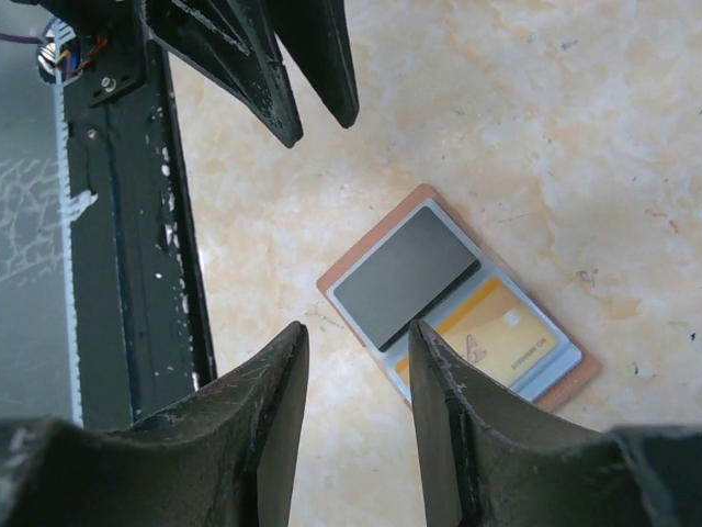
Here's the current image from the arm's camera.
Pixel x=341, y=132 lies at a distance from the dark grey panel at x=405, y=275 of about 127 mm.
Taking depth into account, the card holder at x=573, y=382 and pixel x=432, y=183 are 153 mm apart.
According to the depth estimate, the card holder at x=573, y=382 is 263 mm from the camera.
